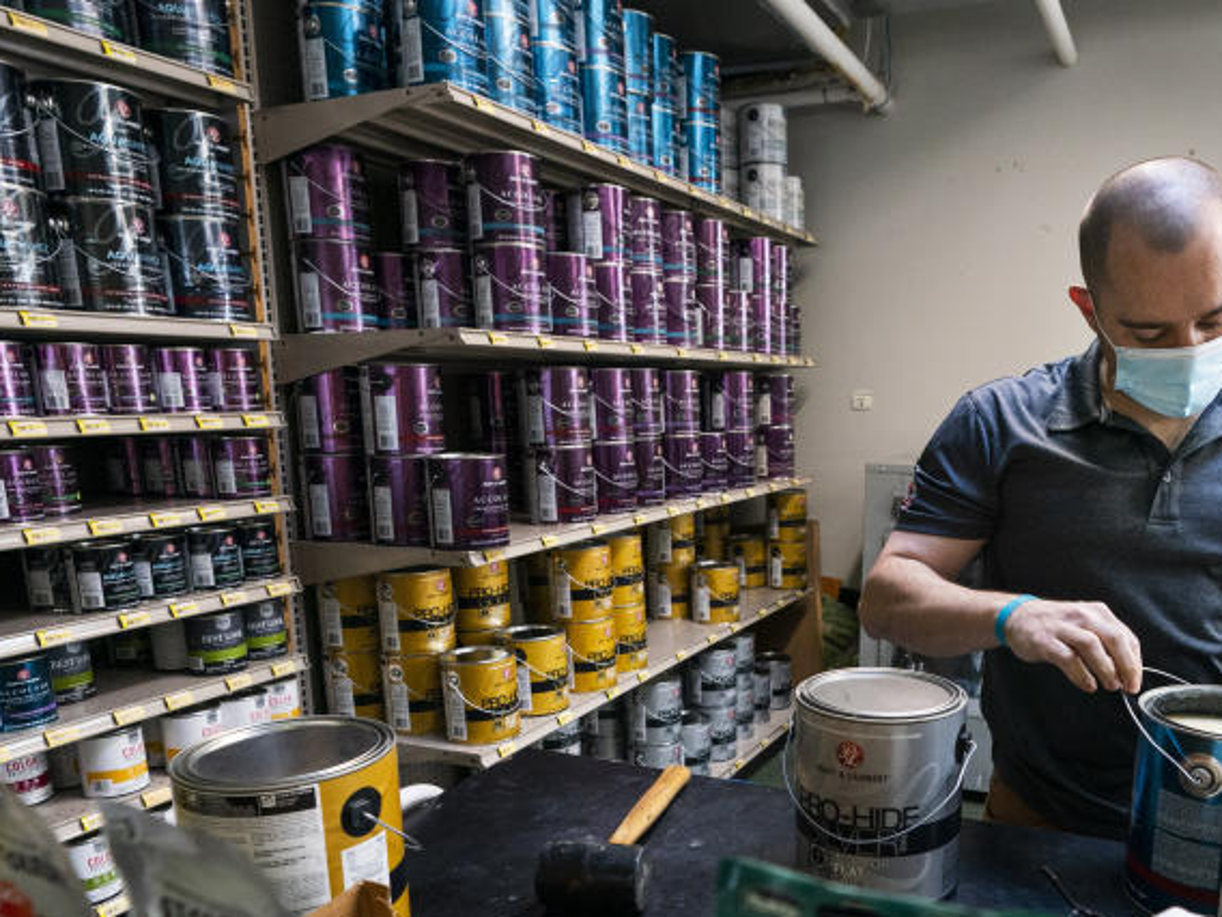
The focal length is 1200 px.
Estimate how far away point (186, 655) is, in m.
1.793
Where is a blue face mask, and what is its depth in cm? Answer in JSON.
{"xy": [1175, 373], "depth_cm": 128.6}
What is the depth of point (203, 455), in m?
1.757
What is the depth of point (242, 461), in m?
1.778
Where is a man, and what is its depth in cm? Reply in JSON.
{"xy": [1139, 519], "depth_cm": 132.7}
